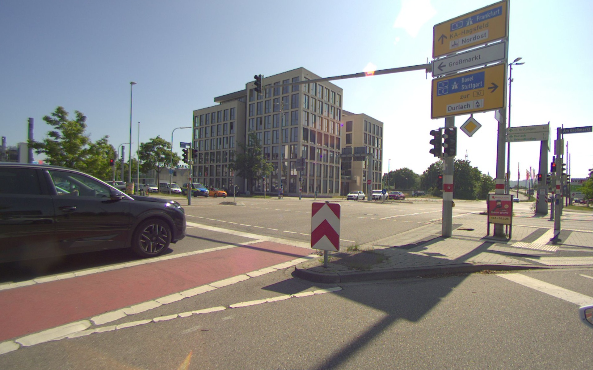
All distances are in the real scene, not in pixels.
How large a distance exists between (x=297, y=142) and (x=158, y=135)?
96.1 feet

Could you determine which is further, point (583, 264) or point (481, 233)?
point (481, 233)

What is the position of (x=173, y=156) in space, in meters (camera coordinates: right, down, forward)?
(-17.63, -4.12, 42.72)

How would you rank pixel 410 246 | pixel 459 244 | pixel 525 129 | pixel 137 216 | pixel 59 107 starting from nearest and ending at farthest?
pixel 137 216
pixel 410 246
pixel 459 244
pixel 525 129
pixel 59 107

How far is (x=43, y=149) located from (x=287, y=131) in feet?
156

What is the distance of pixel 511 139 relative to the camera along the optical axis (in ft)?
30.9

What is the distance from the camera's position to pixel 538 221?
12.7 metres

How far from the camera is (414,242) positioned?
767 cm

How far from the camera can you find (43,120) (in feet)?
72.9

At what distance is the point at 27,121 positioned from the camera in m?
22.9

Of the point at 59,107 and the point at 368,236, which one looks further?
the point at 59,107

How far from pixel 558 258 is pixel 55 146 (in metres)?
29.8

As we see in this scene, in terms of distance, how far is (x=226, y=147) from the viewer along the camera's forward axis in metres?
79.3

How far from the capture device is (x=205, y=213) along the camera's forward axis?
13082mm

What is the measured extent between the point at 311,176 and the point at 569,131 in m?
58.3

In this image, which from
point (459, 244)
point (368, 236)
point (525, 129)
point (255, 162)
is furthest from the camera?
point (255, 162)

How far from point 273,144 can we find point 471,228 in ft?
200

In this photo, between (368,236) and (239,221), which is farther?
(239,221)

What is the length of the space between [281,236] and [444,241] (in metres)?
4.30

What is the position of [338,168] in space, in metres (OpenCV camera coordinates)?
(10.12, -4.52, 77.58)

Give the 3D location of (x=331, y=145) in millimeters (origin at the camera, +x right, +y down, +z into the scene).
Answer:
(8087, -9985, 75102)

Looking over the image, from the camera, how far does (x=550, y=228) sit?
10.3 meters

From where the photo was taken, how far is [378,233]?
357 inches
